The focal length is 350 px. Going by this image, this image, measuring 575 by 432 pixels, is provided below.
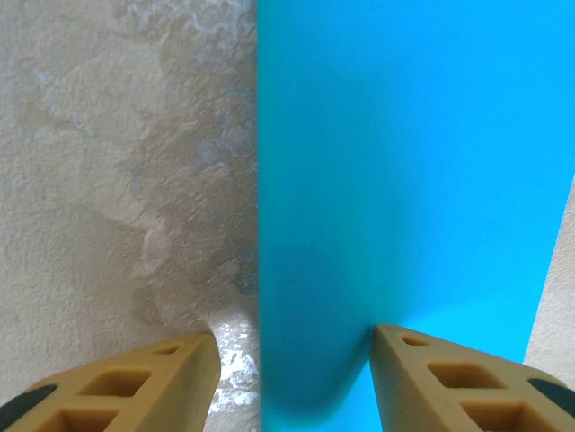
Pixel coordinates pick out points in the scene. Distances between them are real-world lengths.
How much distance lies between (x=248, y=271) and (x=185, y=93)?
43 mm

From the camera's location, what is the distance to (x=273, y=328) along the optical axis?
9.1cm

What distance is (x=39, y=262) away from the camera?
76 millimetres

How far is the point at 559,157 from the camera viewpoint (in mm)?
94

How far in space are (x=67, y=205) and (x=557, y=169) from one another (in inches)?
4.83

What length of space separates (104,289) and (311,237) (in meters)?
0.050

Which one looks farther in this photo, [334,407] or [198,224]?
[334,407]

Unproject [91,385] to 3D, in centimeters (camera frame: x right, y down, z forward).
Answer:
(-3.7, 3.3, 6.6)

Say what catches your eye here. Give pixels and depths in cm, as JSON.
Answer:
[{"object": "flat tabletop", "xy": [108, 180], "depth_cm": 7.3}, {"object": "thin folded paper sheet", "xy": [404, 180], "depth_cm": 8.6}]

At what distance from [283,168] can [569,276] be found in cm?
10.0

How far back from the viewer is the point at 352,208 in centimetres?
8.5

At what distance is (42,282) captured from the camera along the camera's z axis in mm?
77

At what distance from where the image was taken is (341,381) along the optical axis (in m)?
0.101

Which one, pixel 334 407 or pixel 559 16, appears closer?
pixel 559 16

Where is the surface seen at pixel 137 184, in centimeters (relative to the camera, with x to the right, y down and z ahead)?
(-3.1, -0.6, 7.5)

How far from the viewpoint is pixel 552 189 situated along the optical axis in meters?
0.096

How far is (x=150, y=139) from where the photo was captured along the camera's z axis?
73 mm
